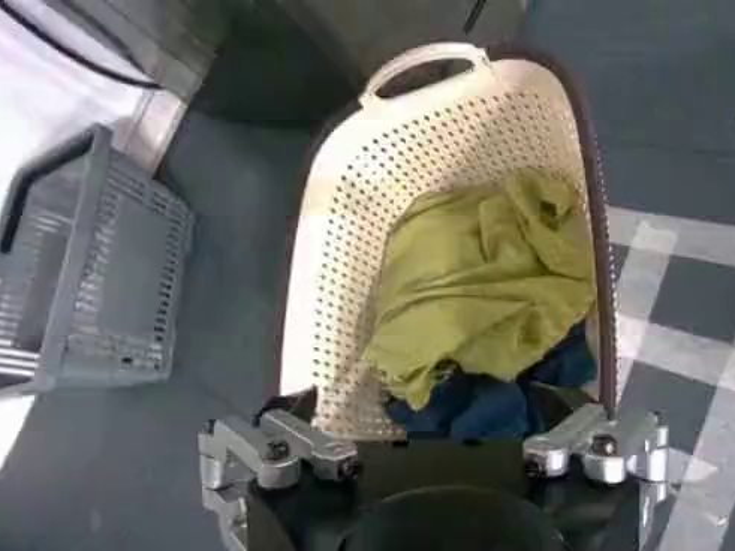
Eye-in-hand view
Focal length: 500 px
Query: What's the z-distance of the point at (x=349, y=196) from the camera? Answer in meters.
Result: 0.523 m
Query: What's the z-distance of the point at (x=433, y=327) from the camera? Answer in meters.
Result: 0.421 m
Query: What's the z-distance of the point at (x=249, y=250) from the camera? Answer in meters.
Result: 0.768 m
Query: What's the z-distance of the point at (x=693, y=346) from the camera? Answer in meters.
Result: 0.387 m
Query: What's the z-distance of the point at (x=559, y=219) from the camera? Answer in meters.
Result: 0.466 m
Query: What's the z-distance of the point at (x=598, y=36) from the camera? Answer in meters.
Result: 0.534 m
